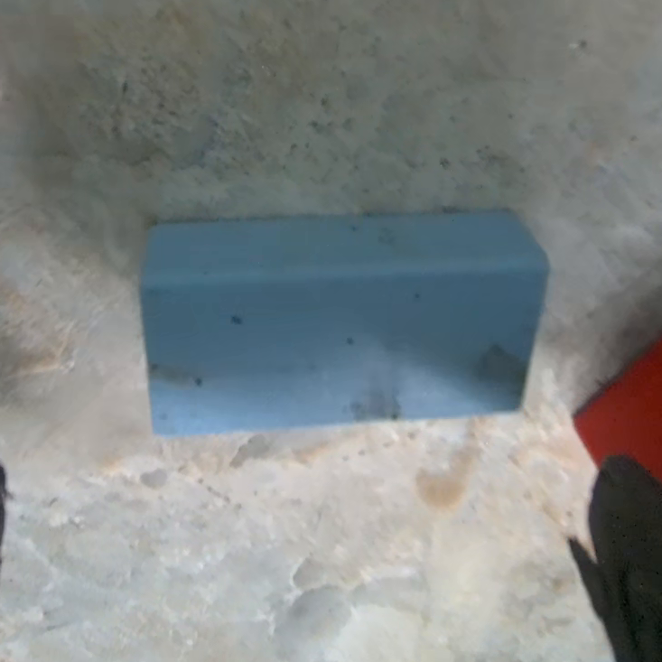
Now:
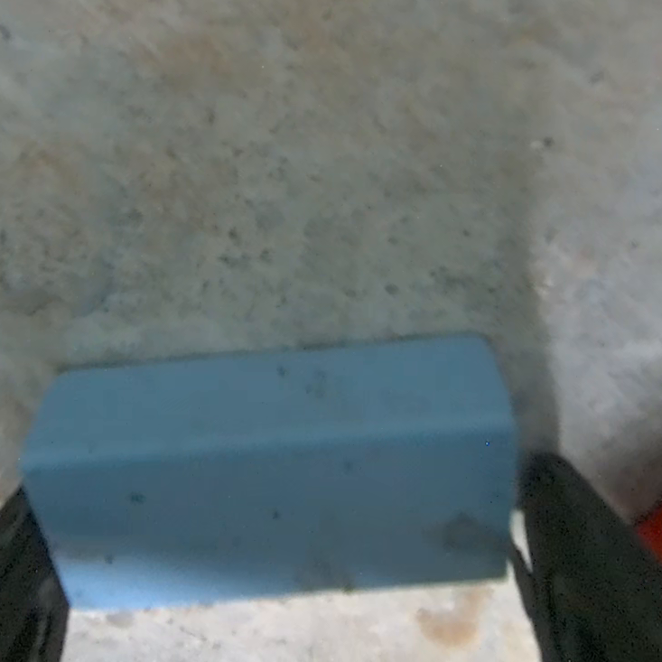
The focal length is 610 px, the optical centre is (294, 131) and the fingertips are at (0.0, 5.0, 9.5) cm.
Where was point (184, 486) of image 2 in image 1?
[274, 304]
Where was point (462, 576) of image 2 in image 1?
[486, 407]
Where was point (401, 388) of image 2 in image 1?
[453, 236]
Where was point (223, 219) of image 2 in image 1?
[319, 87]
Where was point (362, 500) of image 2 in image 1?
[418, 323]
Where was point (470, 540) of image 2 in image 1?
[499, 370]
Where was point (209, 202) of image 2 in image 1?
[310, 71]
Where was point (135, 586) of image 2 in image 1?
[213, 410]
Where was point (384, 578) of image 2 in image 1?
[423, 408]
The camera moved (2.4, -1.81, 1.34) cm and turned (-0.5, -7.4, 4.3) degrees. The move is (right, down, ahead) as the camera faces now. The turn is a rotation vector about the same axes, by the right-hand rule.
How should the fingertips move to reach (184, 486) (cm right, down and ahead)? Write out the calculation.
Same point in image 1: (274, 304)
Lens distortion: small
Corrected for the turn = (274, 304) rotated by (0.5, 7.4, -4.3) degrees = (366, 297)
Disparity in y = 297 - 486 = -189 px
Pixels from centre = 297 - 131 = 166 px
Depth = (focal length × move down - pixels from centre × move ahead) / disparity = (610 × (-1.81) - 166 × 1.34) / (-189) = (-1104.1 - 222.44) / (-189) = -1326.54 / (-189) = 7.0 cm
Right of the camera ≈ -1.3 cm
Down from the camera ≈ 3.8 cm
From the fingertips = (right, down, depth) - fingertips = (-1.3, 3.8, 7.0) - (0.0, 5.0, 9.5) = (-1.3, -1.2, -2.5) cm
Would closing now pinch that exact spot? no
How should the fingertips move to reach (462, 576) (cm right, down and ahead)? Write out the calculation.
Same point in image 1: (486, 407)
Lens distortion: small
Corrected for the turn = (486, 407) rotated by (0.5, 7.4, -4.3) degrees = (597, 396)
Disparity in y = 396 - 576 = -180 px
Pixels from centre = 396 - 131 = 265 px
Depth = (focal length × move down - pixels from centre × move ahead) / disparity = (610 × (-1.81) - 265 × 1.34) / (-180) = (-1104.1 - 355.1) / (-180) = -1459.2 / (-180) = 8.1 cm
Right of the camera ≈ 2.2 cm
Down from the camera ≈ 5.6 cm
From the fingertips = (right, down, depth) - fingertips = (2.2, 5.6, 8.1) - (0.0, 5.0, 9.5) = (2.2, 0.6, -1.4) cm
Would closing now pinch that exact spot? maybe
